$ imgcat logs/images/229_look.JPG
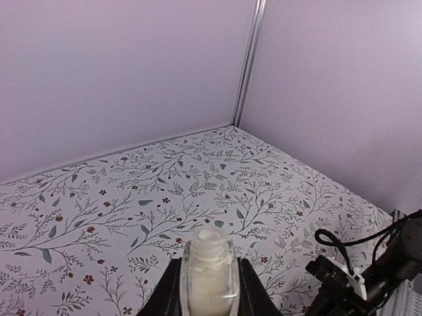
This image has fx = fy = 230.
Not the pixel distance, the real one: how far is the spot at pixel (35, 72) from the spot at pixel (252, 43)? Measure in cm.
about 74.7 cm
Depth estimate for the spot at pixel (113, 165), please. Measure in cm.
about 54.4 cm
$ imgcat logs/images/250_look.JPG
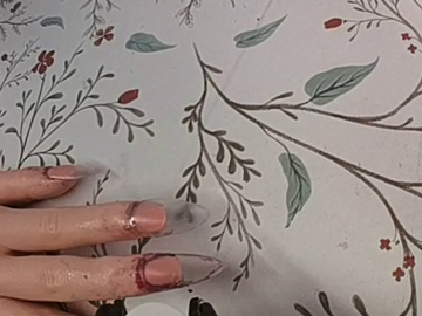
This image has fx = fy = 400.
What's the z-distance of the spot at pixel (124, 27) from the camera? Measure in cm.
about 21.2 cm
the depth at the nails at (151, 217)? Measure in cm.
about 13.1 cm
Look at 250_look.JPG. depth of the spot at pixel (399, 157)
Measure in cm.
about 12.8 cm
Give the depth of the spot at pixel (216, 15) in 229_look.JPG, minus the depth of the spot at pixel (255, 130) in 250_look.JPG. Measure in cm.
48.7 cm
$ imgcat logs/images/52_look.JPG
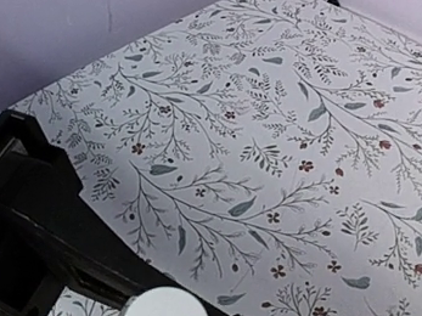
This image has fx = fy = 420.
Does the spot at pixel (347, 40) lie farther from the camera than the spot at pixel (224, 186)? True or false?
true
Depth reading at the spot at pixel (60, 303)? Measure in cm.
about 38.1 cm
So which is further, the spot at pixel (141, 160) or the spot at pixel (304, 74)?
the spot at pixel (304, 74)
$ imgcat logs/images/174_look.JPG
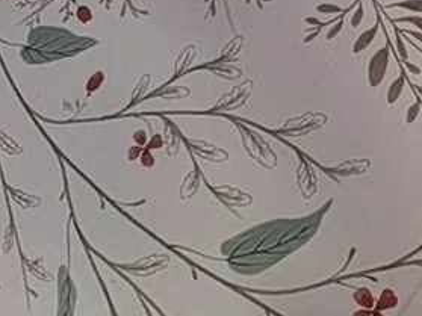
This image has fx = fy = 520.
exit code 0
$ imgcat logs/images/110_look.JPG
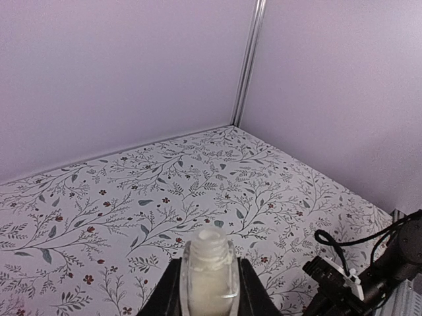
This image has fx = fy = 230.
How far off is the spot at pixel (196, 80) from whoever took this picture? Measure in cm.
about 72.1 cm
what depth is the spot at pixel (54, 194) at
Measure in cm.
about 40.6 cm
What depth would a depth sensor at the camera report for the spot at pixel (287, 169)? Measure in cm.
about 67.4 cm
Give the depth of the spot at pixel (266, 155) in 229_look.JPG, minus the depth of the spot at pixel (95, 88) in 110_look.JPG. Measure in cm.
24.2 cm
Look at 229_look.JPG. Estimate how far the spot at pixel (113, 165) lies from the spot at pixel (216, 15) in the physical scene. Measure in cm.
about 56.5 cm
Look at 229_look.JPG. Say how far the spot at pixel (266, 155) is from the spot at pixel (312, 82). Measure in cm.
about 30.4 cm
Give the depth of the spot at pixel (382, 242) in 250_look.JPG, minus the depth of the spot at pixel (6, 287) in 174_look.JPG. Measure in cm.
-4.5 cm
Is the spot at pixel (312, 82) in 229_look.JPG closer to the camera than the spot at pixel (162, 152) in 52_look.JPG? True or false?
false
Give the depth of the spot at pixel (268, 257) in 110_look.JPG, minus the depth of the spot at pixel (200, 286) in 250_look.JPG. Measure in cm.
24.2 cm
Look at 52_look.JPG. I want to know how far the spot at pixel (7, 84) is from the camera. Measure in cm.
about 65.6 cm
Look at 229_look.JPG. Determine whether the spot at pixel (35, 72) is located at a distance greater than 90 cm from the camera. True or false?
false
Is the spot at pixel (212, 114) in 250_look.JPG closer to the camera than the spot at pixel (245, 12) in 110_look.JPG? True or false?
true
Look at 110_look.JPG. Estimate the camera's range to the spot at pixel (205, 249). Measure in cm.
about 7.6 cm
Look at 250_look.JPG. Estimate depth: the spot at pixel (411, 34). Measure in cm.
about 14.4 cm
